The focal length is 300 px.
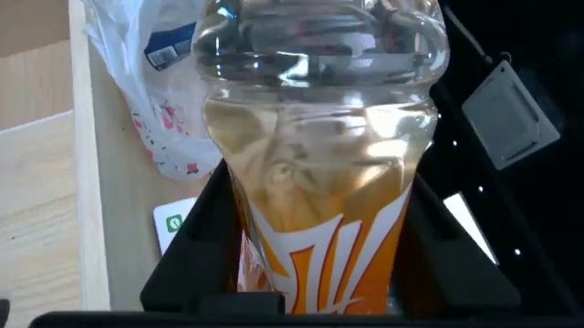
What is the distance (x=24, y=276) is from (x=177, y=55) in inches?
13.36

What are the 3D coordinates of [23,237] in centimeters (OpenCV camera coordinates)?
(-22.2, 6.0, 24.6)

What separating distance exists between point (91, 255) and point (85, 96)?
0.156 m

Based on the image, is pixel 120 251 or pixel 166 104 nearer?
pixel 120 251

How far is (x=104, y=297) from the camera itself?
227mm

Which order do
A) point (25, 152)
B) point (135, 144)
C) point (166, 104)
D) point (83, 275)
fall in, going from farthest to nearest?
1. point (166, 104)
2. point (135, 144)
3. point (25, 152)
4. point (83, 275)

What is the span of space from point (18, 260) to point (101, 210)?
6.8 centimetres

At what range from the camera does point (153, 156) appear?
384mm

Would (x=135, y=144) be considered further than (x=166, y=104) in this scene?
No

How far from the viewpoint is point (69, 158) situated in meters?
0.267

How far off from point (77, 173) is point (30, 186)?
0.046 m

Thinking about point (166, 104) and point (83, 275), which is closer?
point (83, 275)

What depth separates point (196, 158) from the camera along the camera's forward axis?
15.95 inches

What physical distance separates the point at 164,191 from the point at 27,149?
0.511ft

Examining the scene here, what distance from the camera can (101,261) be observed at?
0.237m

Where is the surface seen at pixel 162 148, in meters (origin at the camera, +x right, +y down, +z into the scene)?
(-0.156, -0.019, 0.362)

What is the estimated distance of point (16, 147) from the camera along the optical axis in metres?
0.278

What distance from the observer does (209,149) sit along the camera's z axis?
398 millimetres

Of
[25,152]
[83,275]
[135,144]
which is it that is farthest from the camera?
[135,144]

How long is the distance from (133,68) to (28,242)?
17.7 centimetres

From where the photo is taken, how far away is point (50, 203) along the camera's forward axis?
0.254 metres

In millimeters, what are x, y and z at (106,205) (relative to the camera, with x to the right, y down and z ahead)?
(-168, 37, 271)

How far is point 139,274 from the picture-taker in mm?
281
